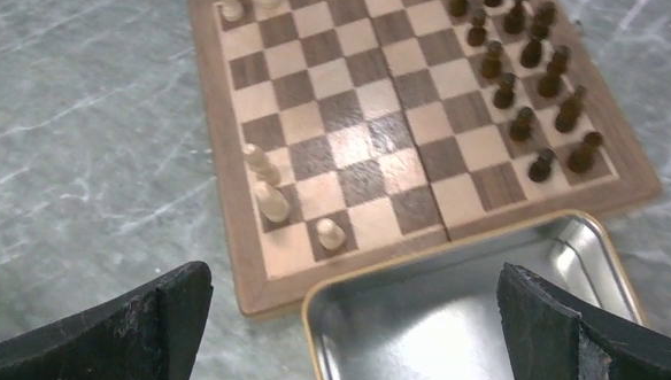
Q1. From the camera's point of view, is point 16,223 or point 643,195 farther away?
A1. Point 16,223.

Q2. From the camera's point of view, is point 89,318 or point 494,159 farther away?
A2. Point 494,159.

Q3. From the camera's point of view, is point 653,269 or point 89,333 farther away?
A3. Point 653,269.

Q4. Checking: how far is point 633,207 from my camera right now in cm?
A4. 31.8 cm.

